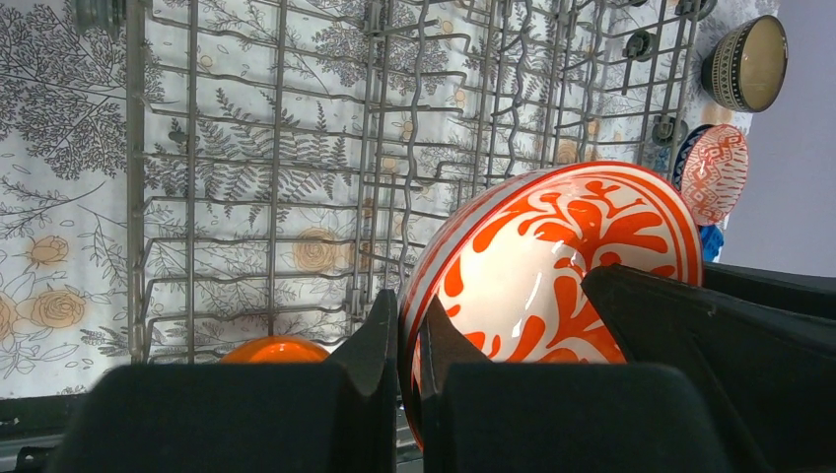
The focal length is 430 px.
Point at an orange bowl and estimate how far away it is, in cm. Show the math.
Location: (280, 349)
Opposite edges: (235, 349), (323, 349)
Span in pixels = 323 - 235 = 88 px
Actual span: about 5.9 cm
Depth = focal length * actual span / span in pixels = 430 * 5.9 / 88 = 28.8 cm
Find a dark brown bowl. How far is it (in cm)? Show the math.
Location: (744, 66)
Opposite edges: (716, 101), (785, 33)
Span in pixels = sqrt((785 - 716)^2 + (101 - 33)^2) = 97 px
Actual span: about 11.6 cm
Depth = focal length * actual span / span in pixels = 430 * 11.6 / 97 = 51.4 cm
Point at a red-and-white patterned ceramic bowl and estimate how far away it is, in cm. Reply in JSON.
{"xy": [570, 219], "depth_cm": 16.2}
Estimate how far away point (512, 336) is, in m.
0.180
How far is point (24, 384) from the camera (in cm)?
27.7
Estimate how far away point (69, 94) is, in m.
0.262
